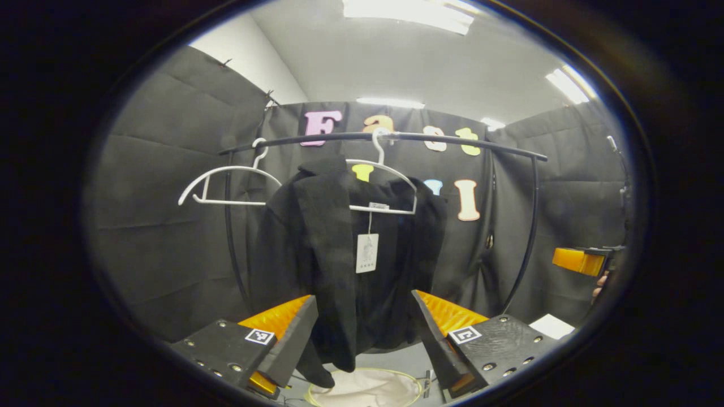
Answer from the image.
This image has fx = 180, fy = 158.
Question: Can you see whether the point at (284, 79) or the point at (496, 270) is farther from the camera?
Answer: The point at (284, 79)

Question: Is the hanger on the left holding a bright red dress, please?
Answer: No, there is no bright red dress on the left hanger.

Question: Next, the distance between the rail at (452, 141) and the point at (284, 79).
Answer: Approximately 253.7 cm

Question: Could you estimate how far the rail at (452, 141) is from the camera?
Answer: Approximately 33.7 cm

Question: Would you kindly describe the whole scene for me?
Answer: A dark garment hangs on a white hanger from a black clothes rack, with another white hanger beside it. Behind the rack are dark curtain-like walls with colourful letters on them, and bright lights shine from the ceiling. Two gripper jaws with orange parts and printed markers reach in from the bottom of the view.

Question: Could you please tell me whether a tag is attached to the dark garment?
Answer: Yes, a white tag is hanging from the front of the garment.

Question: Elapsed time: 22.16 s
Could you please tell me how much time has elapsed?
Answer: The elapsed time is 22.16 s.

